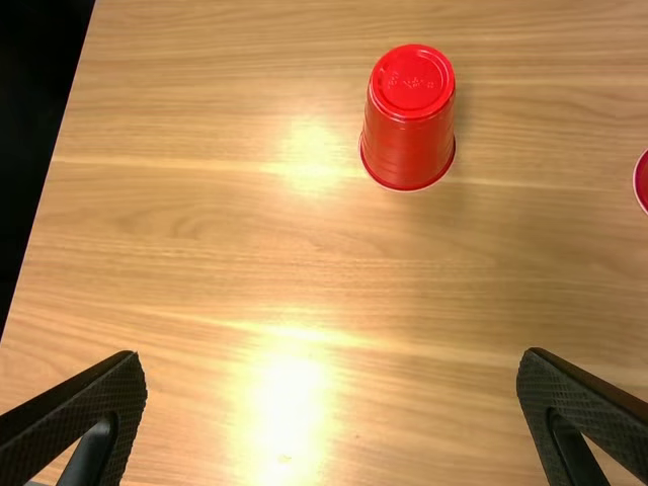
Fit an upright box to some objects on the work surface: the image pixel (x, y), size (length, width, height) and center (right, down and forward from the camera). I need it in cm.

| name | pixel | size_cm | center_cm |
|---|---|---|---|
| red plastic cup | [407, 142] | [7.7, 7.6, 11.2] | [7.0, -9.4, 33.9] |

